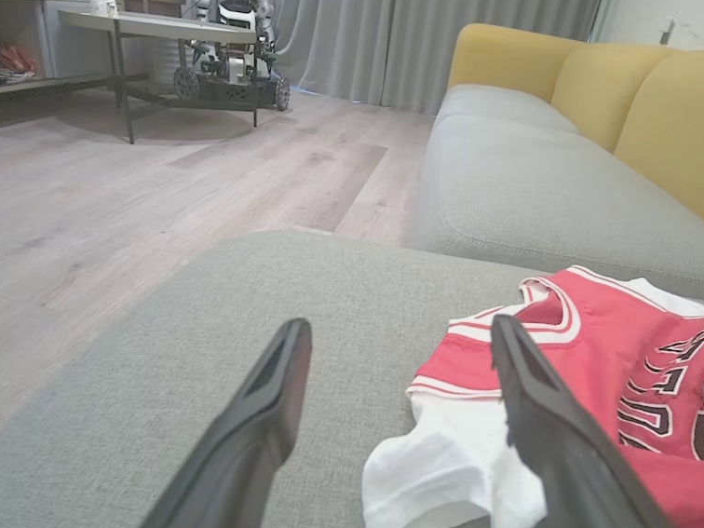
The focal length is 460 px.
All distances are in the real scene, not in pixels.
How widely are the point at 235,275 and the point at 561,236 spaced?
1.519 ft

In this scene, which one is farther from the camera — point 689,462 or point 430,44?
point 430,44

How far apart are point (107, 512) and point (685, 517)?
0.283 m

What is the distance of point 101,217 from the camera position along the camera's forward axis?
126.7 cm

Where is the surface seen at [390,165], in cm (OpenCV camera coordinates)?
(16.3, -42.5, 194.6)

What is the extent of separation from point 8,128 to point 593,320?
2.234m

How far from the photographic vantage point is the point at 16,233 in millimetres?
1155

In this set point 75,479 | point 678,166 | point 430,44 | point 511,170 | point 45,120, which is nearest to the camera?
point 75,479

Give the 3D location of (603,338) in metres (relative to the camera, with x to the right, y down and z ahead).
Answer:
(0.184, 0.055, 0.319)

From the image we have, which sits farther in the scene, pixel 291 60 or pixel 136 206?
pixel 291 60

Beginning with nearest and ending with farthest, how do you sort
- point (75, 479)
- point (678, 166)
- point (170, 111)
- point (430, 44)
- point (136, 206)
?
1. point (75, 479)
2. point (678, 166)
3. point (136, 206)
4. point (170, 111)
5. point (430, 44)

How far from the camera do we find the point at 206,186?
1.526m

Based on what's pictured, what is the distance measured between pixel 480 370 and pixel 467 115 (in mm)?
1274

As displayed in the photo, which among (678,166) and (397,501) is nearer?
(397,501)

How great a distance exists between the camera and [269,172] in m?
1.702

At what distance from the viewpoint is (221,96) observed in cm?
250.3

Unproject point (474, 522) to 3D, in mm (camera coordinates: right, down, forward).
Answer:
(62, 133, 228)

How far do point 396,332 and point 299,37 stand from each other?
3.309 m

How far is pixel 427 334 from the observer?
358 mm

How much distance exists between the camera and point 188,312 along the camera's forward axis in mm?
376

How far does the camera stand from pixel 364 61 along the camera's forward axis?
316.9 centimetres

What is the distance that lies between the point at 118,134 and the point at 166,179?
0.576 meters

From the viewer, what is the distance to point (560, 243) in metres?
0.626
